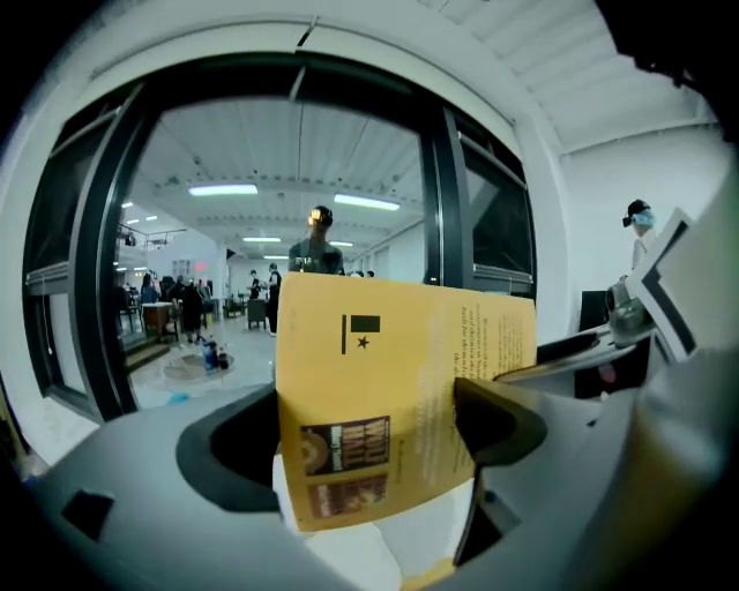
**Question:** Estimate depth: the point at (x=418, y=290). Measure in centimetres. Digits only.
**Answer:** 10.3

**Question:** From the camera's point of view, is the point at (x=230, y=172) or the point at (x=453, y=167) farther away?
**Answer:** point at (x=230, y=172)

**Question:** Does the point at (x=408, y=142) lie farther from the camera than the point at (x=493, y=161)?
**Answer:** yes

